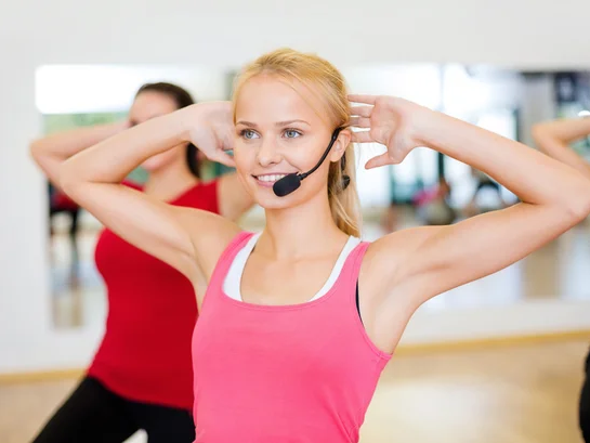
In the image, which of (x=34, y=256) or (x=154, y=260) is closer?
(x=154, y=260)

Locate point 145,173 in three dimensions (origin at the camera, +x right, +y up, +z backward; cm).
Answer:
(-87, 28, -424)

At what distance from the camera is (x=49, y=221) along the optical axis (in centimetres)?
445

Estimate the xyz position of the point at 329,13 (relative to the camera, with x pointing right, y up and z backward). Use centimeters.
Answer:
(22, 133, -465)

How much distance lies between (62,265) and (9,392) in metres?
0.80

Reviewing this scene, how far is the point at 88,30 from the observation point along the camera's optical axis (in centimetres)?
438

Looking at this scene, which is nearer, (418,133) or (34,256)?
(418,133)

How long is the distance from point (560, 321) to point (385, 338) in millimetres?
4268

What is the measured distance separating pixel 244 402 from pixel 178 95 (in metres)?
1.26

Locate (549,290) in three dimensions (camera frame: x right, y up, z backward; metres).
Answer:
(1.81, -0.49, -5.15)

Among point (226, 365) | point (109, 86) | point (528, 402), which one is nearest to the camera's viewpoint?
point (226, 365)

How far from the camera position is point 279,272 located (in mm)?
1364

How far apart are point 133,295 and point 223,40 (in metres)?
2.84

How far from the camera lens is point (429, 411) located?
3673 mm

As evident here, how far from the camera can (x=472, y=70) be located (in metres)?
4.86

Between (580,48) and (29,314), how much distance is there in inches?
160

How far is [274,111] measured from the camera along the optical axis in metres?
1.29

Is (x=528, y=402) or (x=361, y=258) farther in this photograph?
(x=528, y=402)

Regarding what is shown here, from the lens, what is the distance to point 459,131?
1247 millimetres

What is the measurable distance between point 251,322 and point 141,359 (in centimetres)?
81

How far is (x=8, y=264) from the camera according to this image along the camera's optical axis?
14.6ft

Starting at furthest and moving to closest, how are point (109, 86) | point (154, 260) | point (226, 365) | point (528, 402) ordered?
1. point (109, 86)
2. point (528, 402)
3. point (154, 260)
4. point (226, 365)

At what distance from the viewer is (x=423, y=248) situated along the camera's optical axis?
1.32 m
